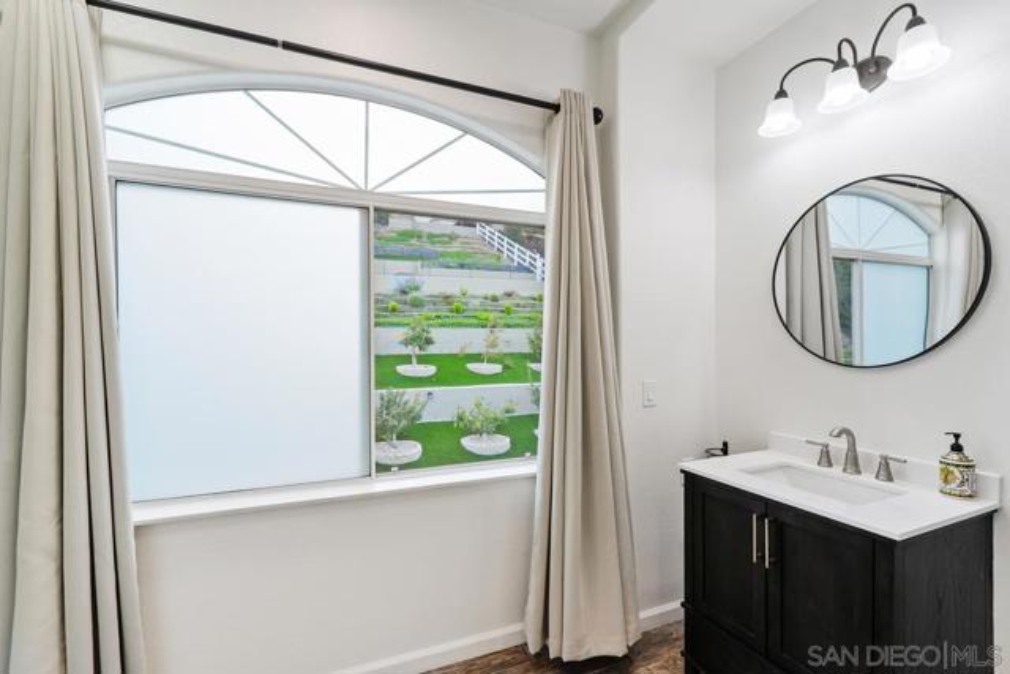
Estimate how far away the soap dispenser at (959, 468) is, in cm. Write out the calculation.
Edges: (957, 432), (957, 497)
Physical size ≈ 20.4 cm
Size in the image = 497 − 432 = 65 px
Focal length ≈ 450 px
Depth = focal length × physical size ÷ size in the image = 450 × 20.4 ÷ 65 = 141.2 cm
